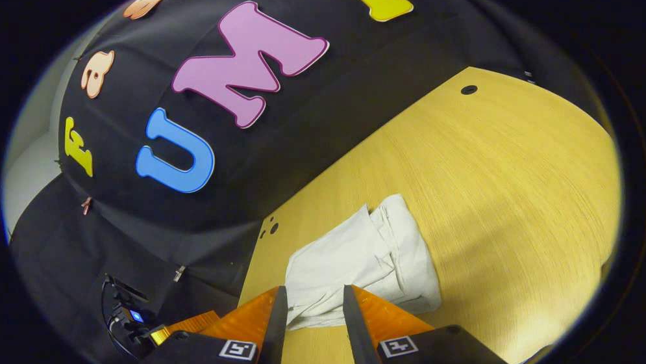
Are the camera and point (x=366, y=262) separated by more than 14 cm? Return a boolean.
true
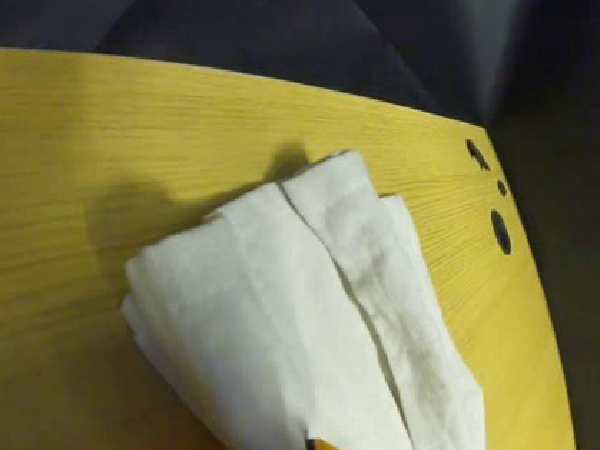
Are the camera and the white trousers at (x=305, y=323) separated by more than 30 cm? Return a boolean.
false
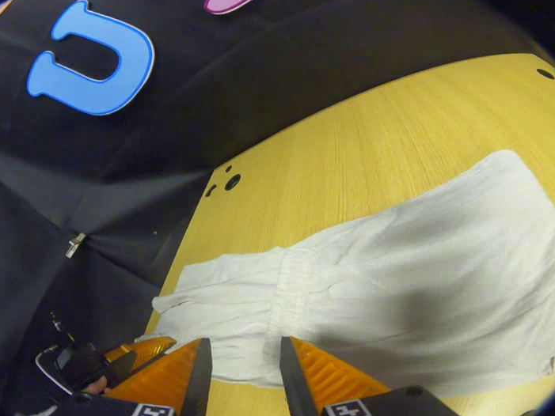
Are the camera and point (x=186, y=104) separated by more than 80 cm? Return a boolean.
false
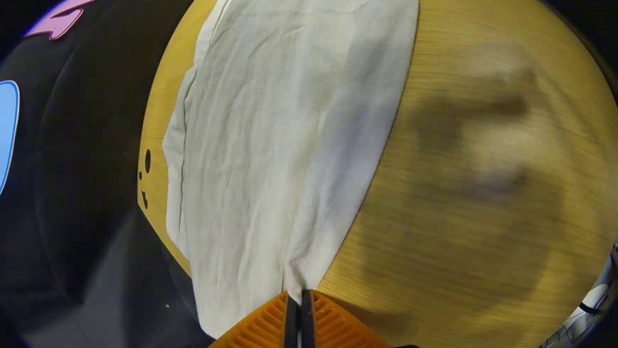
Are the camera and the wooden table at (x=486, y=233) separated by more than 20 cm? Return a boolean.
false
